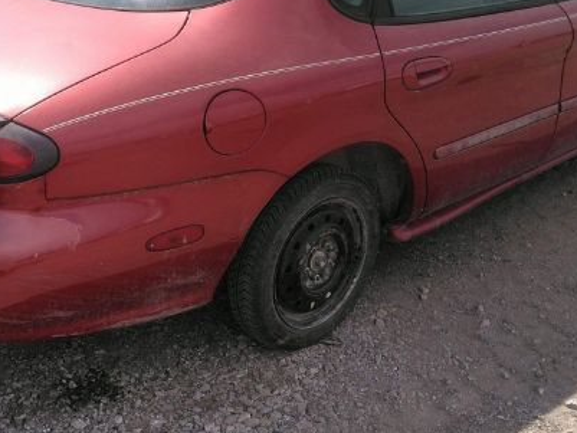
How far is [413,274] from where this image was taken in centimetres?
353

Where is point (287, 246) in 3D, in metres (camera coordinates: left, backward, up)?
(0.01, -2.77, -0.10)

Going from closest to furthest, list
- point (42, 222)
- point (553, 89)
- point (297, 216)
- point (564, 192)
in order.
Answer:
point (42, 222) → point (297, 216) → point (553, 89) → point (564, 192)

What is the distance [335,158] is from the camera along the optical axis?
2777 mm

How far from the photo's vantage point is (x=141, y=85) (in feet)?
7.36

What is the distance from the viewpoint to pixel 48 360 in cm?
284

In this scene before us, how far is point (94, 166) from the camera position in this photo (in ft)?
7.17

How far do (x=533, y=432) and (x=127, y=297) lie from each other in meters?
1.33

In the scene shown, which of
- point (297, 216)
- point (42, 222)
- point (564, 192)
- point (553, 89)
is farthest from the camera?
point (564, 192)

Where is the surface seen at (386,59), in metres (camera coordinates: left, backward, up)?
(-0.33, -2.78, 0.53)

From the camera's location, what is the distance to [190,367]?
9.41 feet

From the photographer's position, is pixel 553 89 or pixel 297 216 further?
pixel 553 89

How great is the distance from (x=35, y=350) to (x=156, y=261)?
78 cm

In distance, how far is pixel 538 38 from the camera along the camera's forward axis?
333 centimetres

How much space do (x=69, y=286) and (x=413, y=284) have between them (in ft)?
5.36

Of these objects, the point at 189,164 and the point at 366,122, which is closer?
the point at 189,164

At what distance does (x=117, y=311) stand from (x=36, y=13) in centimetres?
95

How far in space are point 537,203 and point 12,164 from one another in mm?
2829

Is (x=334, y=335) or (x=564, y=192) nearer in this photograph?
(x=334, y=335)

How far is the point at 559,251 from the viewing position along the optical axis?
375 centimetres

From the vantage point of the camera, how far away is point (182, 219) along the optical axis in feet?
7.81

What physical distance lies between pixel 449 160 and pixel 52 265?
162cm

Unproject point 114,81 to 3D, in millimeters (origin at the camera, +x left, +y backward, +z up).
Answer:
(474, -2220, 367)
